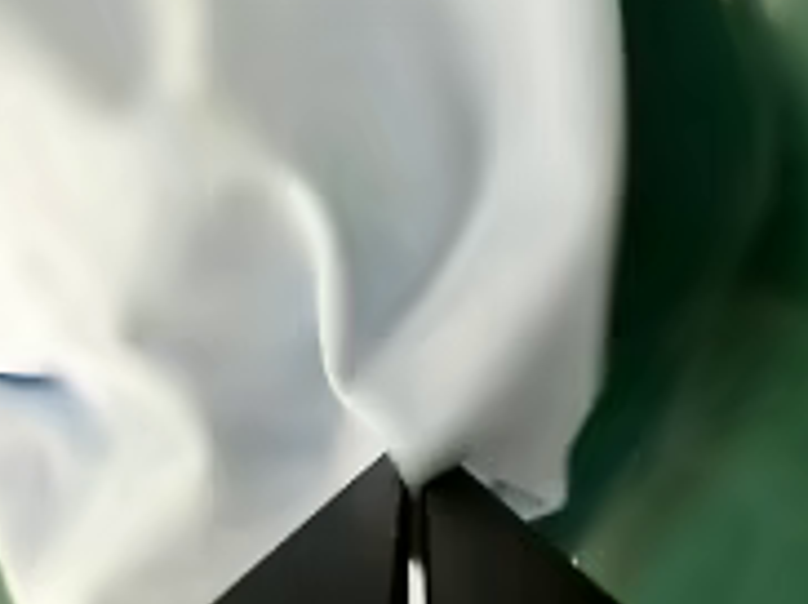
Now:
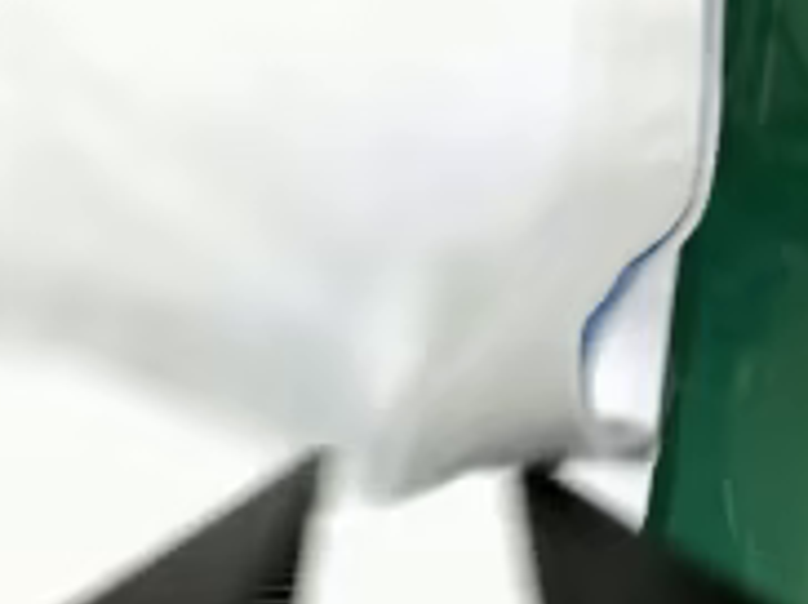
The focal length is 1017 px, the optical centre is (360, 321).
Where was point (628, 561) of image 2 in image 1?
on the gripper
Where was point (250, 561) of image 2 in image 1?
on the gripper
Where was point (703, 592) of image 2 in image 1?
on the gripper
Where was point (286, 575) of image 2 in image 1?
on the gripper
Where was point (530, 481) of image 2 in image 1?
on the gripper
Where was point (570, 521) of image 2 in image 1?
on the gripper
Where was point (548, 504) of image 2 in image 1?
on the gripper
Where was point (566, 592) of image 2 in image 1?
on the gripper
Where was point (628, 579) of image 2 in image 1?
on the gripper
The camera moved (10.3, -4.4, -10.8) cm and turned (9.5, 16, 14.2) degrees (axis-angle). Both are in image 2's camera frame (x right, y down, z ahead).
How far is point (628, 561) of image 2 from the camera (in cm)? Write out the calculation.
In image 1: it moves with the camera, so can't triangulate
Depth ~ 11.9 cm
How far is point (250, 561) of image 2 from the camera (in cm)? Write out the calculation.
In image 1: it moves with the camera, so can't triangulate
Depth ~ 12.2 cm
